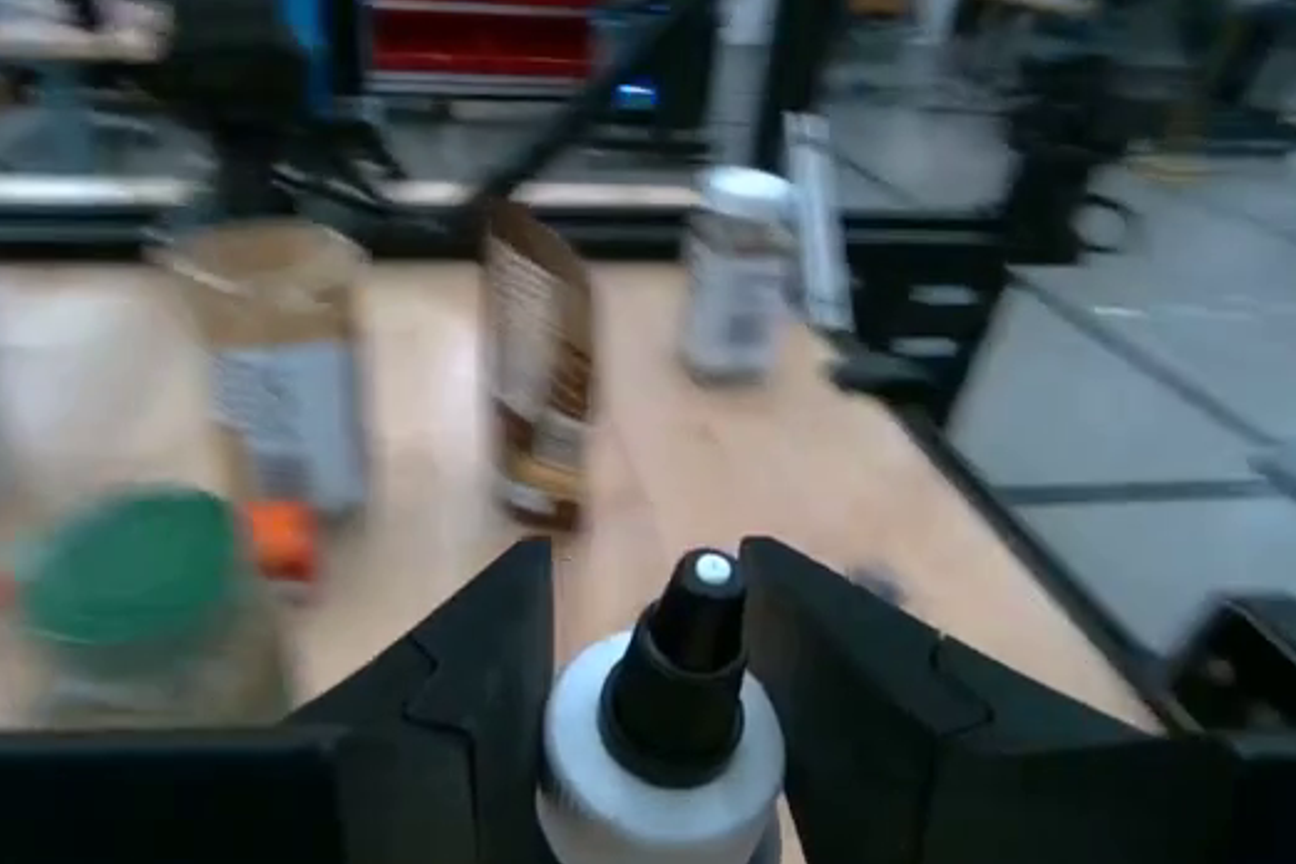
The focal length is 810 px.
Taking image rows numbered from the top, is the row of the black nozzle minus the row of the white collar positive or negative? Negative.
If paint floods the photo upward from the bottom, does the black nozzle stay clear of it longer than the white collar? Yes.
